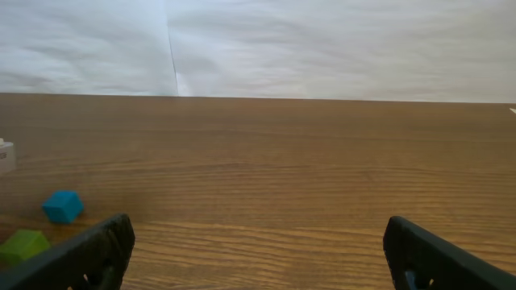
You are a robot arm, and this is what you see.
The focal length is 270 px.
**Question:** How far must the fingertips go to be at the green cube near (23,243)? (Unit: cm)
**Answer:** 29 cm

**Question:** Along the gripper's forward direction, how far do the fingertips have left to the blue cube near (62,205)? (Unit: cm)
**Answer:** 16 cm

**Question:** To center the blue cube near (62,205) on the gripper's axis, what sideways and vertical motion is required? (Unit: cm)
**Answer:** 23 cm to the left, 13 cm down

